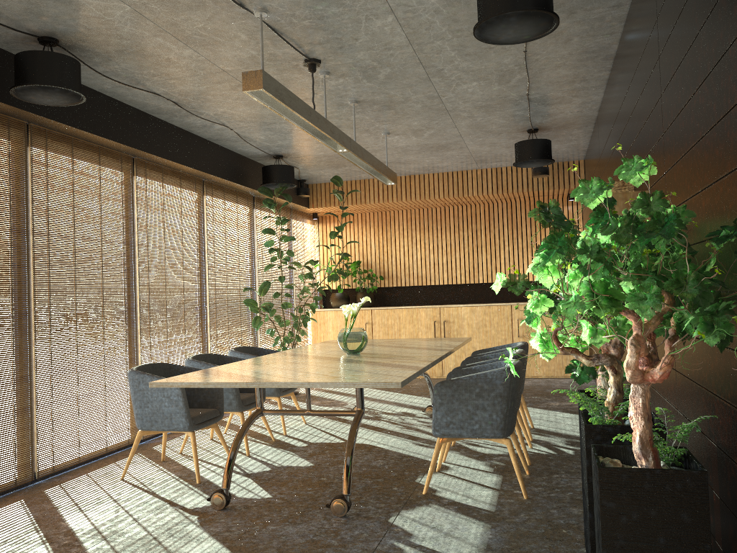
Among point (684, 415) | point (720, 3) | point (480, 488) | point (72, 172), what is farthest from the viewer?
point (72, 172)

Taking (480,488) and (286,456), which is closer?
(480,488)

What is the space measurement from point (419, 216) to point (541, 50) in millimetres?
6580

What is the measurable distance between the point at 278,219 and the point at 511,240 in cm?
430

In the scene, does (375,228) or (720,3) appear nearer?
(720,3)

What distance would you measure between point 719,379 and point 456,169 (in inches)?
319

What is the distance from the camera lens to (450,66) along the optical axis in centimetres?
570

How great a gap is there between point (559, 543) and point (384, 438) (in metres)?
3.03

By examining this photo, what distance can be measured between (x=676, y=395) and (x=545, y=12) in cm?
230

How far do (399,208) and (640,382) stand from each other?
9.68 m

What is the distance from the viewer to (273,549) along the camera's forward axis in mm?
3777

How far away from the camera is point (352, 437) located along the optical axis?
450 cm

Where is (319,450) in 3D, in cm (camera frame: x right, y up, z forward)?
(-47, -168, 619)

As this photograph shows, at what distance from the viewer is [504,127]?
25.8ft

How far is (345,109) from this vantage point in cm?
687

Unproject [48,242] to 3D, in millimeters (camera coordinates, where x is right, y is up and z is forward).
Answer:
(-2825, 302, 5636)

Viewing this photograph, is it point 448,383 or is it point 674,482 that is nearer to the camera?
point 674,482

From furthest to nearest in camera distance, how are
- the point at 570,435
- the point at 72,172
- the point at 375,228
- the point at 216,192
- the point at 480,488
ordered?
1. the point at 375,228
2. the point at 216,192
3. the point at 570,435
4. the point at 72,172
5. the point at 480,488

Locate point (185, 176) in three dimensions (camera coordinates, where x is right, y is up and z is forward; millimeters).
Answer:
(-2267, 1243, 7900)

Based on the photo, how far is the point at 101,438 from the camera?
618 centimetres

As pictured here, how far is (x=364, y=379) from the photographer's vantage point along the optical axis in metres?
4.18

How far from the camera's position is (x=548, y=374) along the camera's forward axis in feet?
34.9

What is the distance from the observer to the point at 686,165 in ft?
10.0
